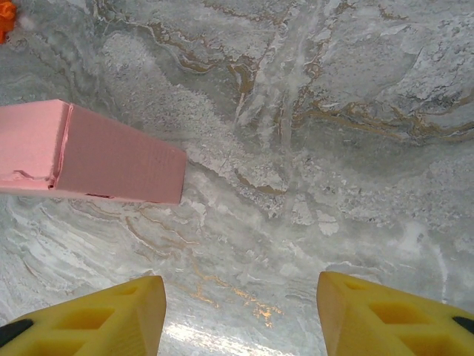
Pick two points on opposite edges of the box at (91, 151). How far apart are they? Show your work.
Actual size ≈ 4.3 cm
Edges: (88, 197), (94, 112)
Size in pixels = sqrt((94 - 88)^2 + (197 - 112)^2) = 85 px
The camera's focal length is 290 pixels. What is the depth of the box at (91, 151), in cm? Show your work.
Depth = focal length * actual size / size in pixels = 290 * 4.3 / 85 = 14.7 cm
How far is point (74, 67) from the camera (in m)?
0.29
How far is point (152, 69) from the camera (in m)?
0.25
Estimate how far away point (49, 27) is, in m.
0.31
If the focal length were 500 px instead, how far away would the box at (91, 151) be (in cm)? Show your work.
Depth = focal length * actual size / size in pixels = 500 * 4.3 / 85 = 25.3 cm
